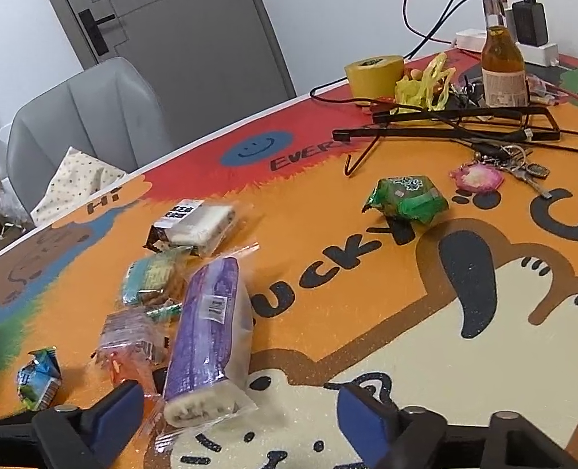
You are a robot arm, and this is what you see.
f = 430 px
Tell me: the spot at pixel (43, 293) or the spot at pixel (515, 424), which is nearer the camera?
spot at pixel (515, 424)
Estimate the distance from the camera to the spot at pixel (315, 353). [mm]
241
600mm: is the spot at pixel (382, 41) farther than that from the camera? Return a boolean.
True
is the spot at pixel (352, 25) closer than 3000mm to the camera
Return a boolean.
True
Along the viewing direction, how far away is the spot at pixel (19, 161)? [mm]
979
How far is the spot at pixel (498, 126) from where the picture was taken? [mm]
402
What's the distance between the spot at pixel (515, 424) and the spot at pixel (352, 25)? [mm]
1388
